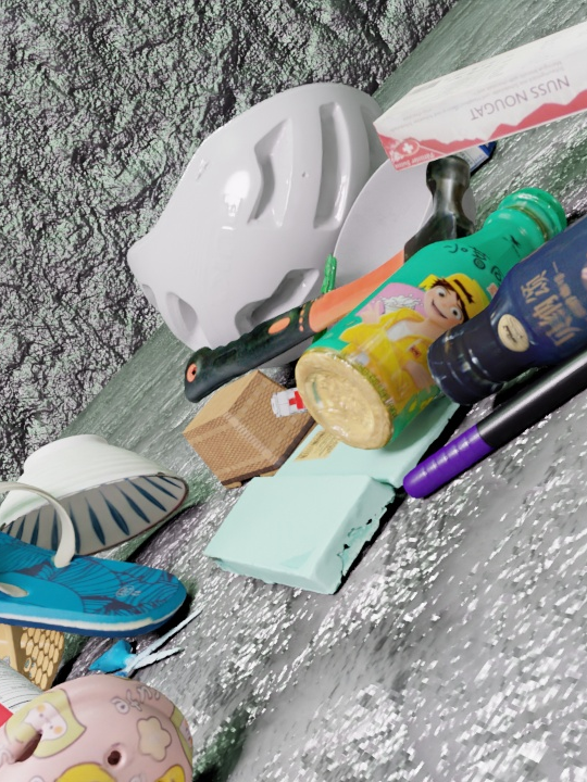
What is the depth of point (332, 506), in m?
0.59
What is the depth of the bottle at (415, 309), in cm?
58.5
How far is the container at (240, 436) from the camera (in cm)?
78.5
